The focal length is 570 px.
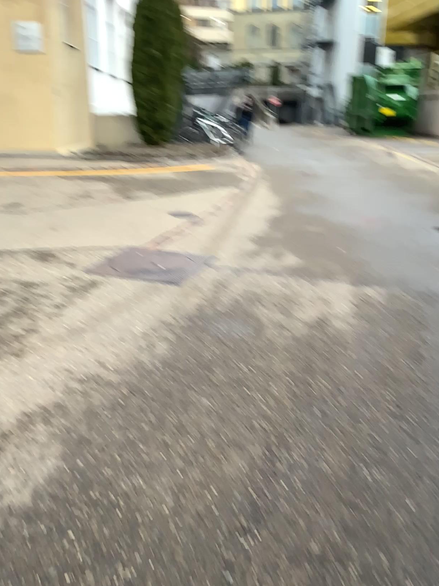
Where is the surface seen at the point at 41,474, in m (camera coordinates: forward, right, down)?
(2.12, -0.66, 0.67)

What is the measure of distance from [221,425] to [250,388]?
14.7 inches

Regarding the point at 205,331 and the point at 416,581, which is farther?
the point at 205,331

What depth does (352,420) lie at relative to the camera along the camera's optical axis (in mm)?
2508

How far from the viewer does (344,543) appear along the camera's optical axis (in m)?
1.82

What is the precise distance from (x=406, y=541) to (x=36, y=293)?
2.90 metres

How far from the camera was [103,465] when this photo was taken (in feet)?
7.10

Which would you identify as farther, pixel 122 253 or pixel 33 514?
pixel 122 253

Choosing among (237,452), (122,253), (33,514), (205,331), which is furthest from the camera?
(122,253)

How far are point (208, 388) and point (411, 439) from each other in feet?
3.13

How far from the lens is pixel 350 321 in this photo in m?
3.63

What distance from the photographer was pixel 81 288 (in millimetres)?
4062

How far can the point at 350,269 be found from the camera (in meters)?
4.59

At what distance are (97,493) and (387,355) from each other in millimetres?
1806

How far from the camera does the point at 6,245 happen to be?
16.4 ft

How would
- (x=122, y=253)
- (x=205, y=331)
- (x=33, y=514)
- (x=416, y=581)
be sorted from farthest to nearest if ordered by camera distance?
(x=122, y=253), (x=205, y=331), (x=33, y=514), (x=416, y=581)

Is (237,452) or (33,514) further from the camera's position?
(237,452)

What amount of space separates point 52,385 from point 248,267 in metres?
2.29

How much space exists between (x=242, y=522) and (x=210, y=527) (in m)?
0.11

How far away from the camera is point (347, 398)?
2687mm

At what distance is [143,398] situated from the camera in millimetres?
2641

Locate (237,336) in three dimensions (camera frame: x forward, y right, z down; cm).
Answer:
(333, 11, 26)

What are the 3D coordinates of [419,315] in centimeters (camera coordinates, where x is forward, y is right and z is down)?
(374, 132, 15)
